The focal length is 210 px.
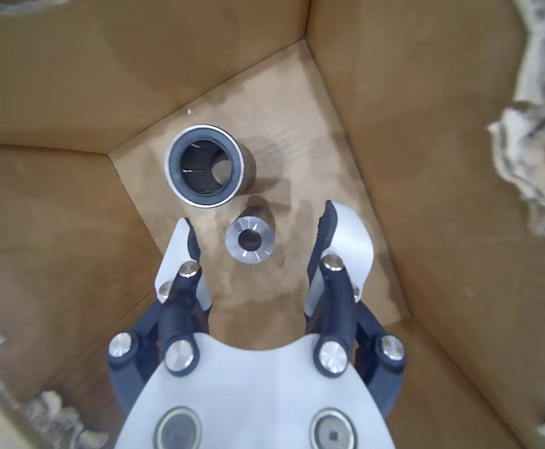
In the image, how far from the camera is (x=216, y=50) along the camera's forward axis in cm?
13.5

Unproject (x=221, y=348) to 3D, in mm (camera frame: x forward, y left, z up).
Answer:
(61, 13, -41)

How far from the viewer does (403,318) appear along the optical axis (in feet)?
0.665

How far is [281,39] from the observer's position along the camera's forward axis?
153mm

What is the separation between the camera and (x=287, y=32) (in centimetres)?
14.8

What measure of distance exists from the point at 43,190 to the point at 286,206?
185 mm

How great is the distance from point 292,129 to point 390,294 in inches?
7.49

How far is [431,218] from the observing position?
0.351ft

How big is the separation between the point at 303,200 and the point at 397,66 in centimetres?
12.2

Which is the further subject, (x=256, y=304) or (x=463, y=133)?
(x=256, y=304)

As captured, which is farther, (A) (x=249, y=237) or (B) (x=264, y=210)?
(B) (x=264, y=210)

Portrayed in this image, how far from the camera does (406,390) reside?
0.142 metres

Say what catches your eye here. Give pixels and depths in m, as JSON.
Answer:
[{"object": "box", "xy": [404, 127], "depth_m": 0.098}]

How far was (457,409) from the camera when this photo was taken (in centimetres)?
11.4

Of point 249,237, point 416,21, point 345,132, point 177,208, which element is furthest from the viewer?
point 177,208

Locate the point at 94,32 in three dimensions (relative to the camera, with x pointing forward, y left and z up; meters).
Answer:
(0.084, 0.078, 0.085)

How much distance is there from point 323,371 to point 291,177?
6.16 inches

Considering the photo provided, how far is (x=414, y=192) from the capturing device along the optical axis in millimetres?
114
